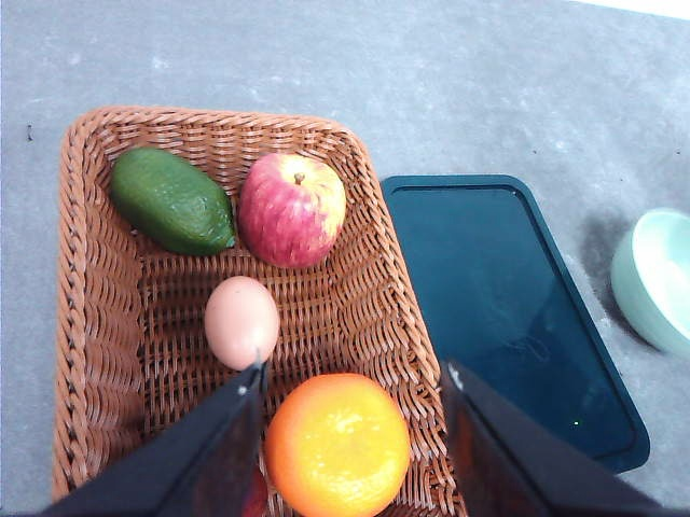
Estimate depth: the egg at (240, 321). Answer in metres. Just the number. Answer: 0.284
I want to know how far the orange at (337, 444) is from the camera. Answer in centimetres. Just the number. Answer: 24.6
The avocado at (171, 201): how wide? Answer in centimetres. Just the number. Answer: 5.1
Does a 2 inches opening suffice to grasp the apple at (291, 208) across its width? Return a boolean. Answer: false
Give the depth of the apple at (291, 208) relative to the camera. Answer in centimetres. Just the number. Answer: 29.9
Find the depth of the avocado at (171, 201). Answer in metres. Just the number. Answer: 0.297
